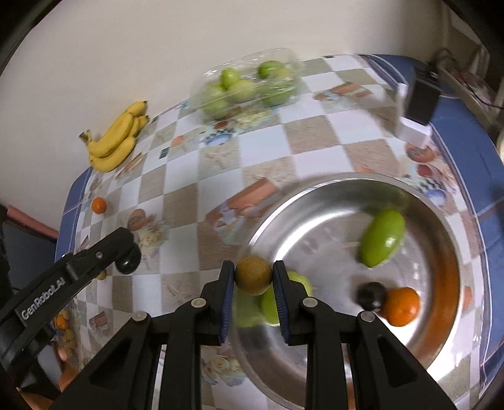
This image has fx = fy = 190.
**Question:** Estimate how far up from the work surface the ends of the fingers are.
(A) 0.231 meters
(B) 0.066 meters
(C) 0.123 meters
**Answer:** B

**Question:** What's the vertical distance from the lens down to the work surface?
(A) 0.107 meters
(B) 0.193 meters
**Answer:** B

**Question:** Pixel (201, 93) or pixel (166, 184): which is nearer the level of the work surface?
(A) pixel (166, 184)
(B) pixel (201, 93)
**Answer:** A

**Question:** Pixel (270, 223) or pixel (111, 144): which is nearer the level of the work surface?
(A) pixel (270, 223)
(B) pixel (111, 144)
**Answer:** A

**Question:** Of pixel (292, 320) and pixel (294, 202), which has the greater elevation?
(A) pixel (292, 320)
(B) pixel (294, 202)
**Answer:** A

